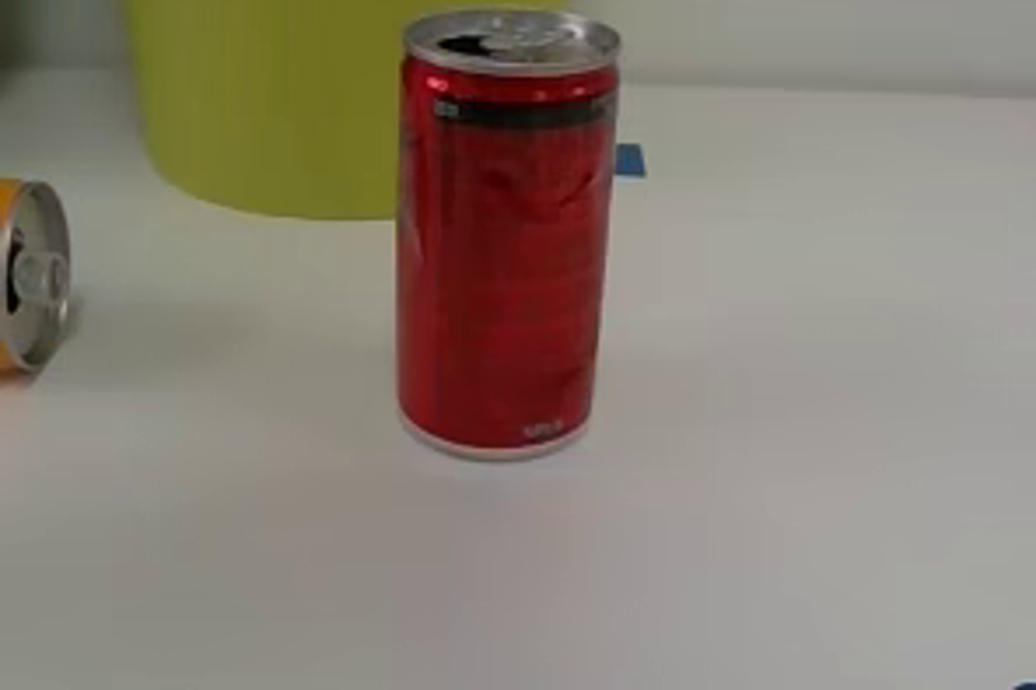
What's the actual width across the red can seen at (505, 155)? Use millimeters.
Roughly 49 millimeters.
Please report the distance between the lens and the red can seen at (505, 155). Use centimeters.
It's about 31.1 centimeters away.
